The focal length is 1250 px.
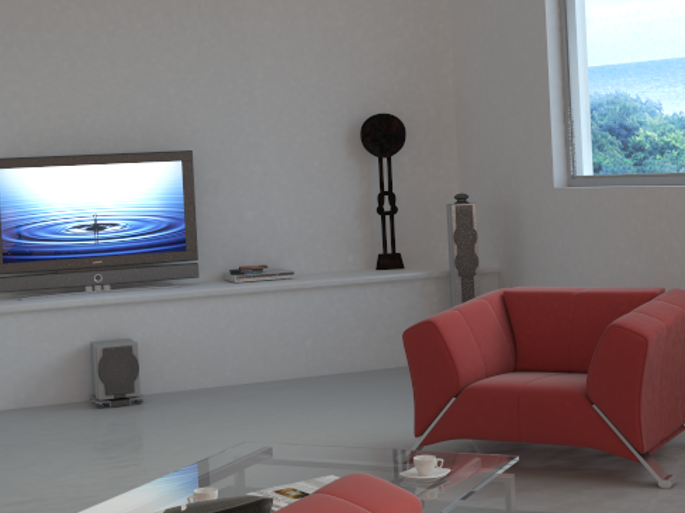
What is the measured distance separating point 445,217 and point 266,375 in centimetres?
197

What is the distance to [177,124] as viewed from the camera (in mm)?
8712

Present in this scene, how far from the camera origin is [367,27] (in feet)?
30.0

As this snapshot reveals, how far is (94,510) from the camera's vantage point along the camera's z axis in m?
4.16

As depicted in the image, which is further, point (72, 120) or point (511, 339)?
point (72, 120)

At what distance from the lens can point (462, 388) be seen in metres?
5.62

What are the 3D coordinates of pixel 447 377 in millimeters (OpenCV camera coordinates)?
(472, 538, 5591)

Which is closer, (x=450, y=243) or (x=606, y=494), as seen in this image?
(x=606, y=494)

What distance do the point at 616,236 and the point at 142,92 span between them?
135 inches

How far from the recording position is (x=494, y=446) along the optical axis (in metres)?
6.09

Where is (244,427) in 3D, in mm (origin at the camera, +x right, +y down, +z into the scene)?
(-534, 931, 6866)

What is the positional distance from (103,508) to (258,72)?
5.16 m

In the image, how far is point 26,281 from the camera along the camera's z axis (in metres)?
8.20

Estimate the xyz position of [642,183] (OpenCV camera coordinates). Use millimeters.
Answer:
(1743, -426, 7202)

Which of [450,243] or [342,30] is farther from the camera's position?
[342,30]

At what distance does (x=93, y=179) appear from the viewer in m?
8.31

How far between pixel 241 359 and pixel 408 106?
234cm

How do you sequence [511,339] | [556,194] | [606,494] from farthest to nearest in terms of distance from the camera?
[556,194], [511,339], [606,494]

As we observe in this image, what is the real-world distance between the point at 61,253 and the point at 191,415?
1.65 m

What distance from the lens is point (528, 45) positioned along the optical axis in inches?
322

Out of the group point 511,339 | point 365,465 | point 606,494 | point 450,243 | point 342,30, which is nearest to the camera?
point 365,465

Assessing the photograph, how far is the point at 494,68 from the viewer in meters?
8.69

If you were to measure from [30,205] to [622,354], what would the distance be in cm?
446
